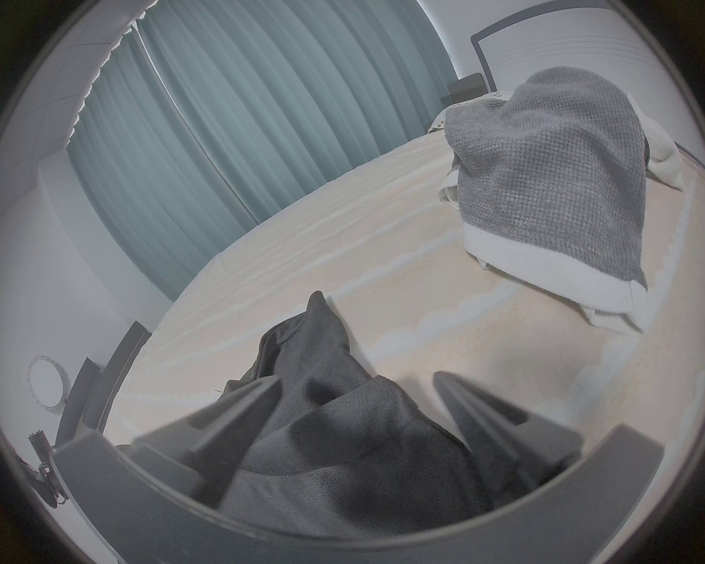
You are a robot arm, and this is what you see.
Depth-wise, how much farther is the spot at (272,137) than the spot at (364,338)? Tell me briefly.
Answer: It's 31.7 in farther away.
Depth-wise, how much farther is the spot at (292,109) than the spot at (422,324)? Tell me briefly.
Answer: It's 28.8 in farther away.
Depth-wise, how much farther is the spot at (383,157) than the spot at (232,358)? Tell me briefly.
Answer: It's 21.4 in farther away.
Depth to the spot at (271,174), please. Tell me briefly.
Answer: Its depth is about 42.4 in.
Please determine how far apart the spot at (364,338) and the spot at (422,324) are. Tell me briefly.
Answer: About 1.6 in.
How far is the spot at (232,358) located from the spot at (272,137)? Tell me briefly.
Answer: It's about 50.0 in.
